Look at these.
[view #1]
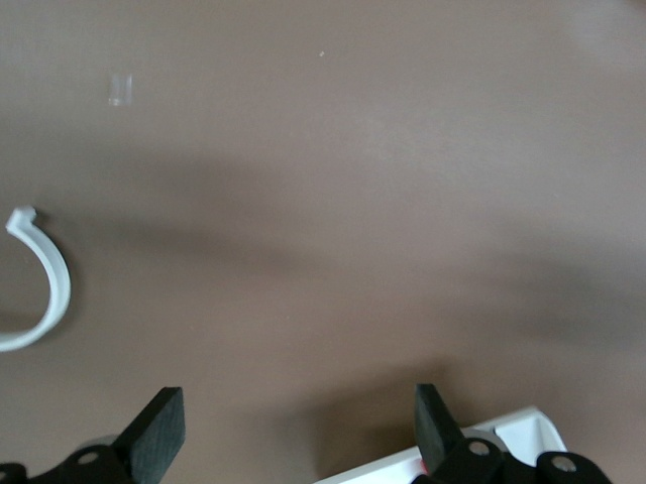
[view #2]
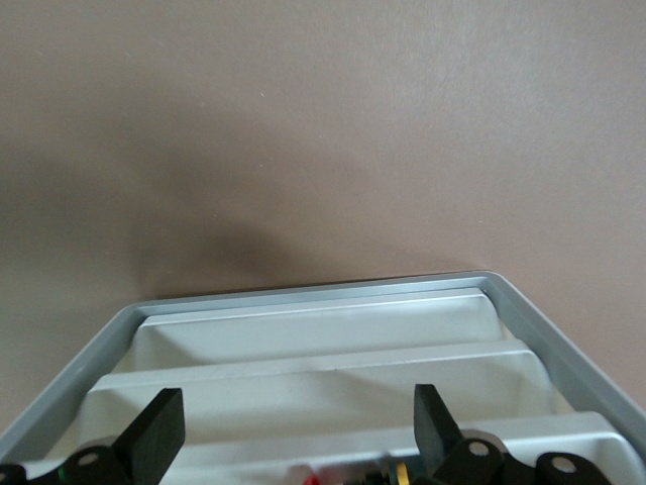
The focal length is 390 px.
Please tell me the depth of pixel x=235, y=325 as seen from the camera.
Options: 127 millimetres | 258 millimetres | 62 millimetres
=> 258 millimetres
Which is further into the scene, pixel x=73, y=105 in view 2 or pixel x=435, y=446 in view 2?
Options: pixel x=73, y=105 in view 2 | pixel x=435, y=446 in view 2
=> pixel x=73, y=105 in view 2
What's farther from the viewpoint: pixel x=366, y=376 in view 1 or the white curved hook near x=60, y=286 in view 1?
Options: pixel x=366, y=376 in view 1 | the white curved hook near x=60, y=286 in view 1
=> pixel x=366, y=376 in view 1
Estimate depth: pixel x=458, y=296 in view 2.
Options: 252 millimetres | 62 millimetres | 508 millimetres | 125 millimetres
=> 252 millimetres
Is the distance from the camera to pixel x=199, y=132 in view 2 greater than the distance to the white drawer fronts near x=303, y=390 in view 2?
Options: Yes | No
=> Yes
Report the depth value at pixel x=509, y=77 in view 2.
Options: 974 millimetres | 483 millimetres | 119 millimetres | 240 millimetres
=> 240 millimetres
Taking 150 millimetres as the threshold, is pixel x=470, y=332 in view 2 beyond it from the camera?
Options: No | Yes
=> Yes
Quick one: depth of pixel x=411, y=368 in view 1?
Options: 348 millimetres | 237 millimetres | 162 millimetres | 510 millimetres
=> 510 millimetres
